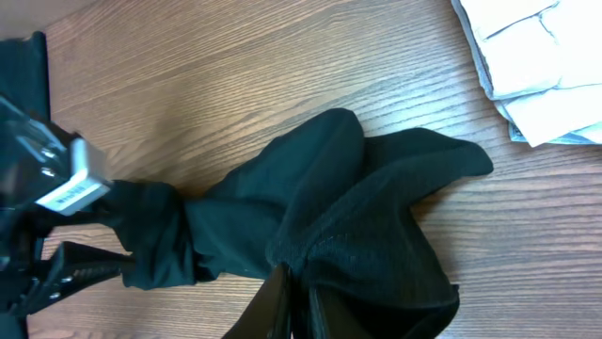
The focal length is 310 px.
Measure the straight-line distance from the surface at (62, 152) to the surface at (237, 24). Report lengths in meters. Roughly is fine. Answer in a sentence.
In the real scene, the surface at (62, 152) and the surface at (237, 24) are separated by 0.27 metres, point to point.

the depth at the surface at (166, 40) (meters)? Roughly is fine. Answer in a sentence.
The surface at (166, 40) has a depth from the camera of 0.45 metres.

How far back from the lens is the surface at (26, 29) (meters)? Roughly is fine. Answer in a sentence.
Measured from the camera, the surface at (26, 29) is 0.56 metres away.

